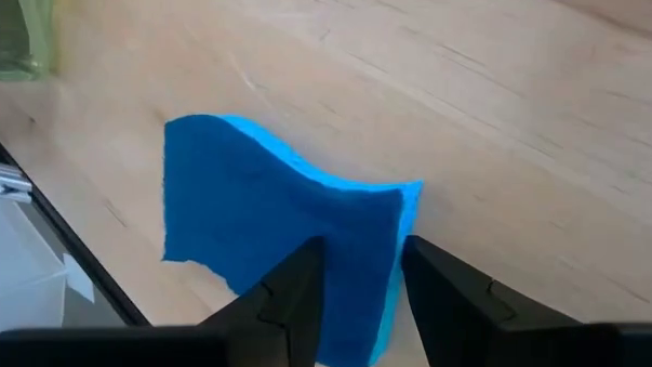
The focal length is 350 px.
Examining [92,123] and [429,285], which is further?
[92,123]

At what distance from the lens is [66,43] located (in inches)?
7.51

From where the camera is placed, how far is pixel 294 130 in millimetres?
117

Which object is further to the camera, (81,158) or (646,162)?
(81,158)

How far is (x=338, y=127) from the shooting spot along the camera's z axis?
108 millimetres

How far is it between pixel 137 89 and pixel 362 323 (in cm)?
14.2

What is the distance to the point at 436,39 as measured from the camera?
0.290 feet

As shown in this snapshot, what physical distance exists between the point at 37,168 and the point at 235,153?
0.690 feet

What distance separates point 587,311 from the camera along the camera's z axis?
80mm

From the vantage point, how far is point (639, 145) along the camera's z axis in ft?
0.230

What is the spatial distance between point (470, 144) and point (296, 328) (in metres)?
0.061

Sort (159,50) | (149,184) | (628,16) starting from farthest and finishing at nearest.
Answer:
1. (149,184)
2. (159,50)
3. (628,16)

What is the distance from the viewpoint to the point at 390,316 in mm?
103

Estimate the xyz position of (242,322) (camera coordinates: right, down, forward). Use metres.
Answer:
(-0.014, 0.023, 0.058)

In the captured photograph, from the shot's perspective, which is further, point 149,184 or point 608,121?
point 149,184

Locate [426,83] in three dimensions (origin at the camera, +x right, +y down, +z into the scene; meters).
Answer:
(0.027, -0.026, 0.092)

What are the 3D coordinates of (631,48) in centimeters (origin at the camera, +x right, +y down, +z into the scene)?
(6.2, -2.7, 6.8)

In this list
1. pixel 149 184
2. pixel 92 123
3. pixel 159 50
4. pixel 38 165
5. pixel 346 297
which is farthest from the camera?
pixel 38 165

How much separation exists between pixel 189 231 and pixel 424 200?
0.088 meters

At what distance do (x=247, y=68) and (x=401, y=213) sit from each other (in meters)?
0.075

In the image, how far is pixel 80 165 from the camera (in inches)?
8.13

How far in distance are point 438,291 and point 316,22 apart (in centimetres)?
8.3

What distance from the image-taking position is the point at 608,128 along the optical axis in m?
0.072
